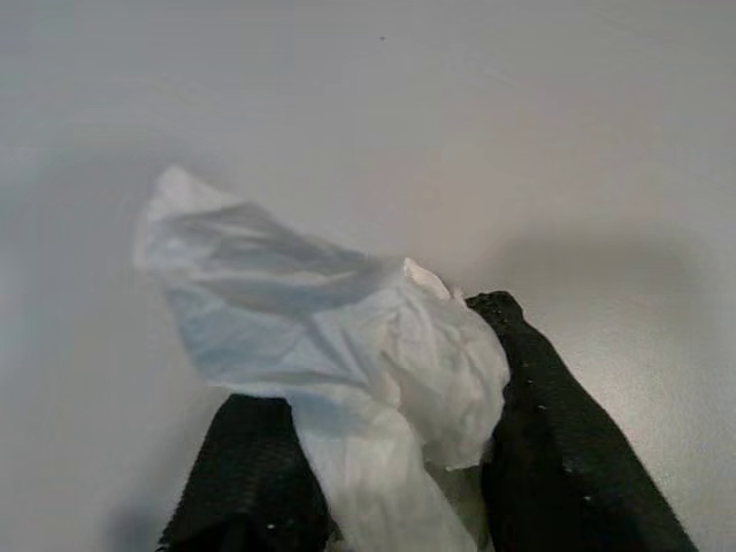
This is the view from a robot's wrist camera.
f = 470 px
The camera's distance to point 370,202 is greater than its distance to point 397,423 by 4.8 cm.
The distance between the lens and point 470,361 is 6.8 cm.
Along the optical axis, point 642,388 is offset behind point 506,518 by 3.2 cm.
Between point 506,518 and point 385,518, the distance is 1.9 cm.
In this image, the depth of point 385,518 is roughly 6.0 cm.
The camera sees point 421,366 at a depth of 6.7 cm.
